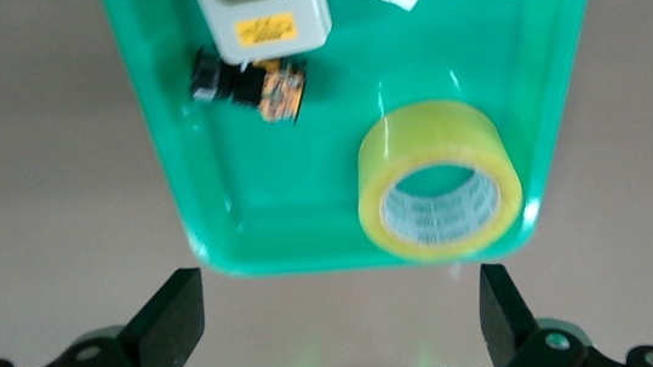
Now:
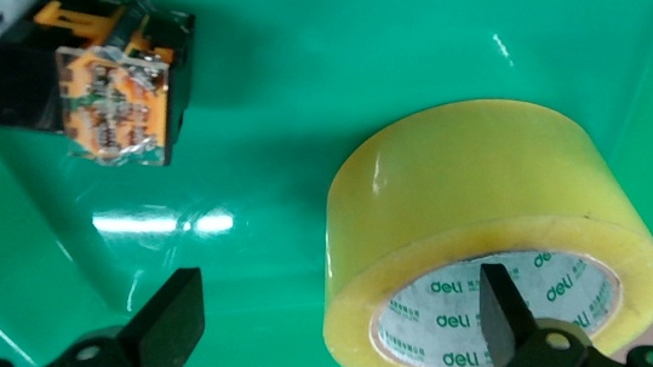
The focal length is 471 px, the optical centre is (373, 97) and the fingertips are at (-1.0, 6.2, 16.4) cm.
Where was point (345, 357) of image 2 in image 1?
[368, 223]
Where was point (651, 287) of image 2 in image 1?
[511, 188]
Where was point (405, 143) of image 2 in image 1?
[397, 119]
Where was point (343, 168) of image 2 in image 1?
[368, 133]
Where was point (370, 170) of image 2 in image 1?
[382, 130]
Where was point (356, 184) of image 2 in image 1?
[375, 137]
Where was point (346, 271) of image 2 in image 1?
[370, 173]
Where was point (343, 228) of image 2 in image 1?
[368, 158]
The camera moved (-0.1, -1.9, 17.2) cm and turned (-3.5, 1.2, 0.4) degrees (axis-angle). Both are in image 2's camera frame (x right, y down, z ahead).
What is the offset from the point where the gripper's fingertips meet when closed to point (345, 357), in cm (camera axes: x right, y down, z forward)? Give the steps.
Same point in image 1: (368, 223)
Lens distortion: small
Corrected for the turn = (368, 223) rotated by (3.5, -1.2, -0.4) degrees = (359, 193)
Parallax in y = 193 − 357 = -164 px
Pixels from centre = 193 − 97 = 96 px
Depth = (focal length × move down − pixels from centre × move ahead) ÷ parallax = (471 × (-1.9) − 96 × 17.2) ÷ (-164) = (-894.9 − 1651.2) ÷ (-164) = -2546.1 ÷ (-164) = 15.5 cm
Right of the camera = (x − centre x) × depth ÷ focal length = (345 − 373) × 15.5 ÷ 471 = -0.9 cm
Down from the camera = (y − centre y) × depth ÷ focal length = (357 − 97) × 15.5 ÷ 471 = 8.6 cm
From the fingertips = (right, down, depth) − fingertips = (-0.9, 8.6, 15.5) − (-1.0, 6.2, 16.4) = (0.1, 2.4, -0.9) cm
Would closing now pinch that exact spot? no
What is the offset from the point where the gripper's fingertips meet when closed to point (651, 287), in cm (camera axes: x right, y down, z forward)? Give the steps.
Same point in image 1: (511, 188)
Lens distortion: small
Corrected for the turn = (511, 188) rotated by (3.5, -1.2, -0.4) degrees = (500, 157)
Parallax in x = 500 − 651 = -151 px
Pixels from centre = 500 − 373 = 127 px
Depth = (focal length × move right − pixels from centre × move ahead) ÷ parallax = (471 × (-0.1) − 127 × 17.2) ÷ (-151) = (-47.1 − 2184.4) ÷ (-151) = -2231.5 ÷ (-151) = 14.8 cm
Right of the camera = (x − centre x) × depth ÷ focal length = (651 − 373) × 14.8 ÷ 471 = 8.7 cm
Down from the camera = (y − centre y) × depth ÷ focal length = (287 − 97) × 14.8 ÷ 471 = 6.0 cm
From the fingertips = (right, down, depth) − fingertips = (8.7, 6.0, 14.8) − (-1.0, 6.2, 16.4) = (9.7, -0.2, -1.6) cm
Would closing now pinch that exact spot? no
